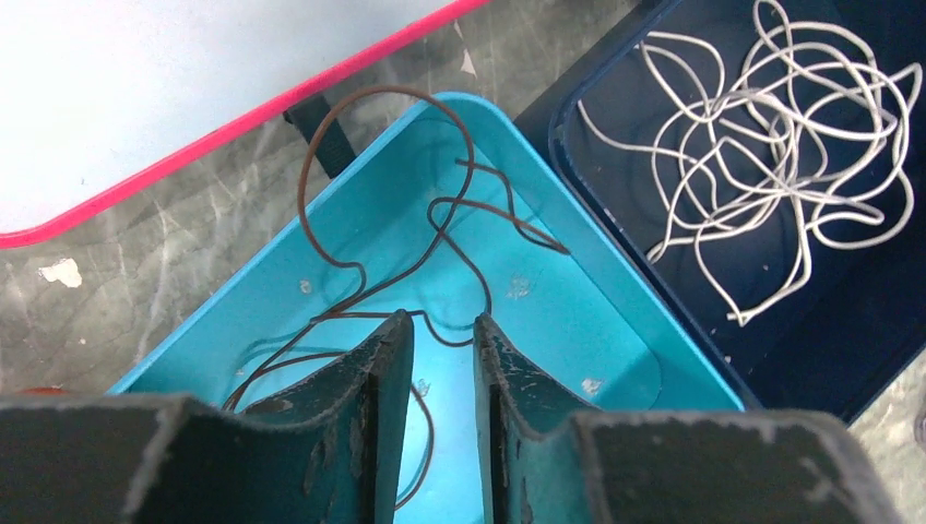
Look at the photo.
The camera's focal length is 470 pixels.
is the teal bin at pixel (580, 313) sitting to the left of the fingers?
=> No
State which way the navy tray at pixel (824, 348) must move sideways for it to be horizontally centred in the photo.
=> Left
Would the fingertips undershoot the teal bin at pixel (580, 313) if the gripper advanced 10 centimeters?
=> No
